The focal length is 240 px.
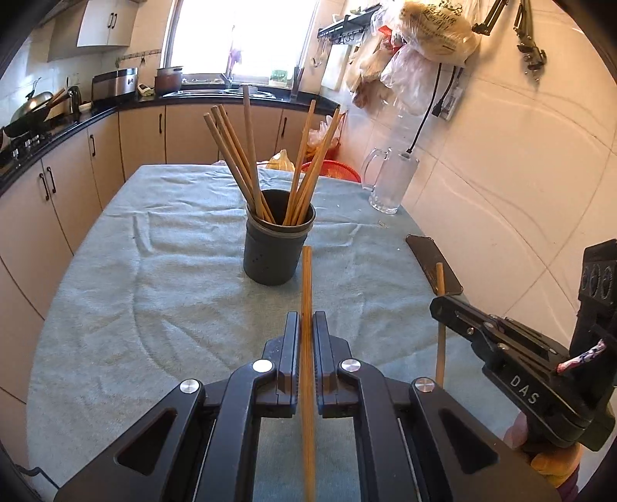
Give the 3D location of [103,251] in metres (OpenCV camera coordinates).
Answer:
(-0.317, -0.009, 0.267)

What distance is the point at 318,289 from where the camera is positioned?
1.082 ft

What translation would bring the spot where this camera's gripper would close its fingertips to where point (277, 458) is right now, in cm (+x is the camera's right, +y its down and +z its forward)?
(-2.7, 15.3, 3.0)

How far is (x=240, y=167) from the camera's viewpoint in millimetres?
245

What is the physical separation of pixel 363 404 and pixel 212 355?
0.689ft

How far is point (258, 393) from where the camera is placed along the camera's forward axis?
70 mm

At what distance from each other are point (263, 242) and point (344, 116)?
125.5 centimetres

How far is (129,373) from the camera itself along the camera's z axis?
0.570ft

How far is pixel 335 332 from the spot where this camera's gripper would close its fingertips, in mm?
169

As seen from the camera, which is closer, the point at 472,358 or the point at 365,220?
the point at 472,358

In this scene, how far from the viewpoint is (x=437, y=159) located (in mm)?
593

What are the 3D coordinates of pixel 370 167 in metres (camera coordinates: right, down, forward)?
(0.280, -0.399, 0.973)

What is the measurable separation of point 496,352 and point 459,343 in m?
0.28

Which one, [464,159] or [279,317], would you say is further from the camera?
[464,159]

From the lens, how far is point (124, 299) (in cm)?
23.2

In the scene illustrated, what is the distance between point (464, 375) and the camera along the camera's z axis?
0.864ft

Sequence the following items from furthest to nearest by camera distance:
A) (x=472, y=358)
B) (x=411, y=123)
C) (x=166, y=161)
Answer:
(x=166, y=161), (x=411, y=123), (x=472, y=358)

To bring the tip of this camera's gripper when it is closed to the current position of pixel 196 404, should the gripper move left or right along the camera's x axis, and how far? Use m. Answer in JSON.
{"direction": "left", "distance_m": 0.034}

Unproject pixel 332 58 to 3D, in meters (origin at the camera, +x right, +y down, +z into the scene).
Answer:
(0.185, -1.400, 1.236)

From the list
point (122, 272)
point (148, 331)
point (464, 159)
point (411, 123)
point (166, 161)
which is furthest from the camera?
point (166, 161)

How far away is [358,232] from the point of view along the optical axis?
0.46 meters

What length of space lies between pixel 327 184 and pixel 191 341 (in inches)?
19.34

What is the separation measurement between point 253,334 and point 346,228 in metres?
0.28

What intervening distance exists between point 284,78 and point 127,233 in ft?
5.96

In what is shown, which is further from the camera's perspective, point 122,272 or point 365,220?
point 365,220

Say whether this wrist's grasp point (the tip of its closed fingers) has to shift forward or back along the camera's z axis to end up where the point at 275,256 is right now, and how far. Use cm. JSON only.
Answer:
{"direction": "forward", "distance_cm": 14.7}

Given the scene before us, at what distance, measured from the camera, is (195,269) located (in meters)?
0.30
